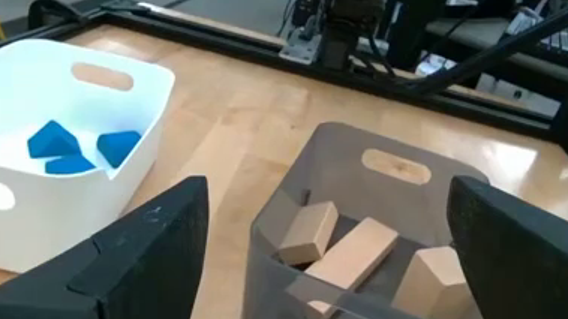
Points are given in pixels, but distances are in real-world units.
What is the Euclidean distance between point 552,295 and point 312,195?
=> 13.3 inches
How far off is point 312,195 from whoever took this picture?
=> 16.2 inches
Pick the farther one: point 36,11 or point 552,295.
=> point 36,11
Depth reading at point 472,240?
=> 3.8 inches
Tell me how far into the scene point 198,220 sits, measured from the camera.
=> 3.8 inches
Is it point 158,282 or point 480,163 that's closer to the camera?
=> point 158,282
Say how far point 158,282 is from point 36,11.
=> 28.2 inches
